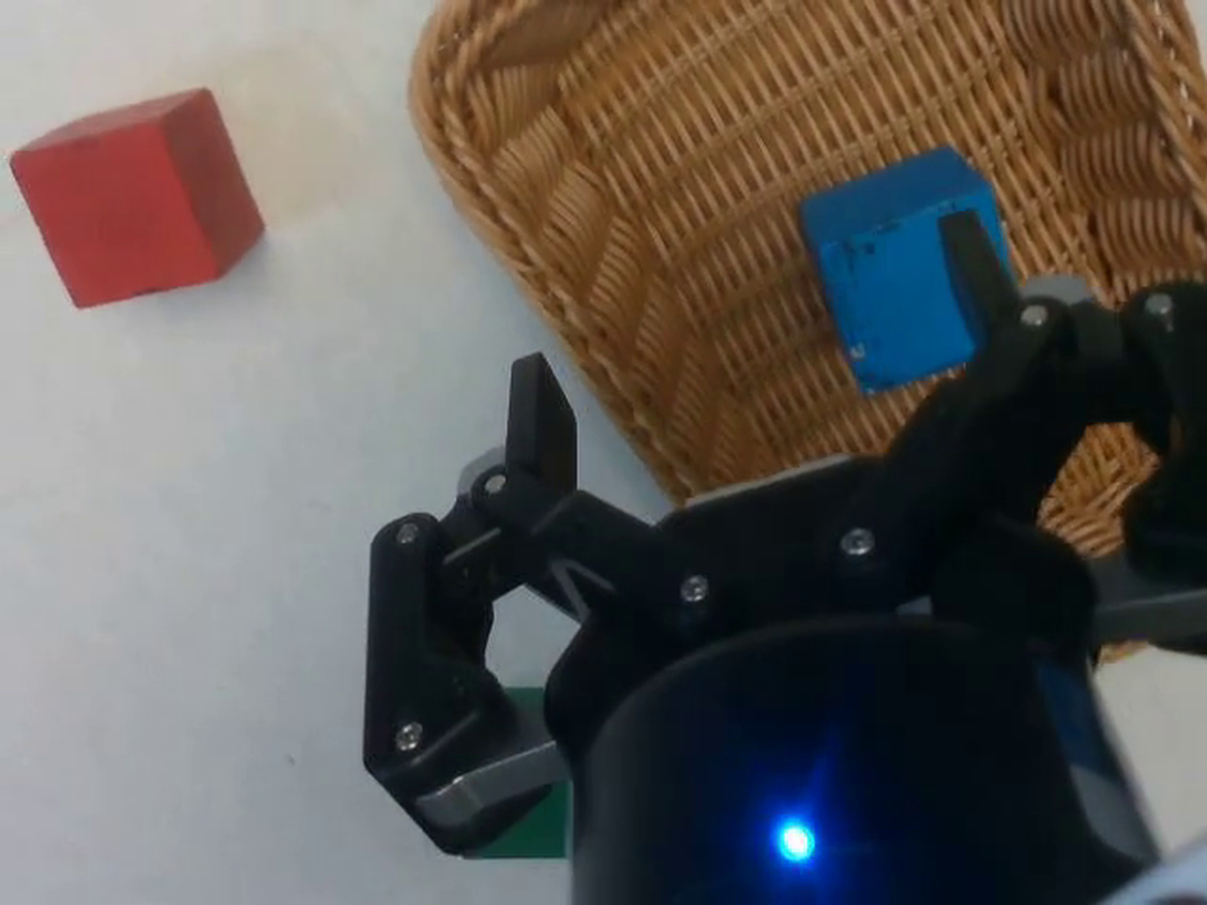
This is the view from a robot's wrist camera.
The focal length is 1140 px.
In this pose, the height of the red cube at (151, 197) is 0.051 metres.
